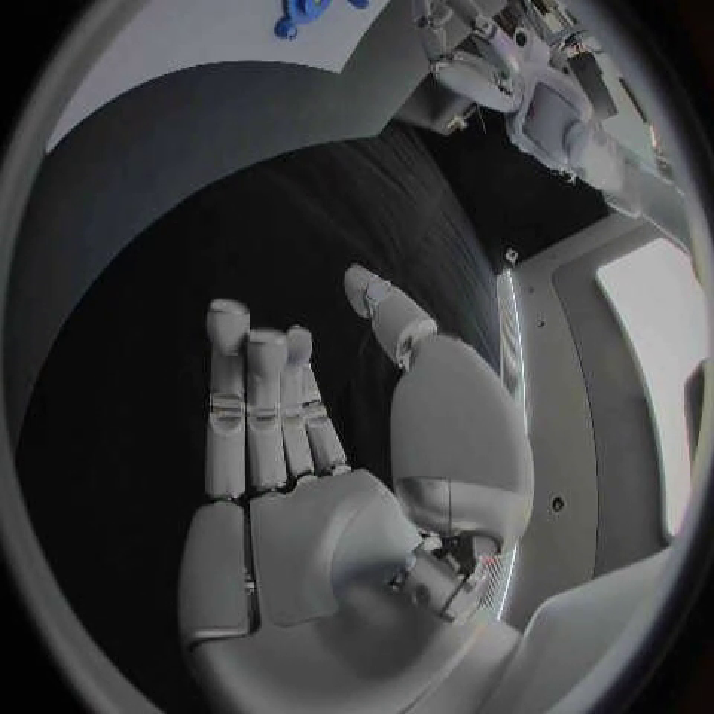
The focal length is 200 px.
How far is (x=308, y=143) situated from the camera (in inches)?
13.69

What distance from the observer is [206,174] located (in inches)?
7.68

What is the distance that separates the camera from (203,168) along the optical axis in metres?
0.182
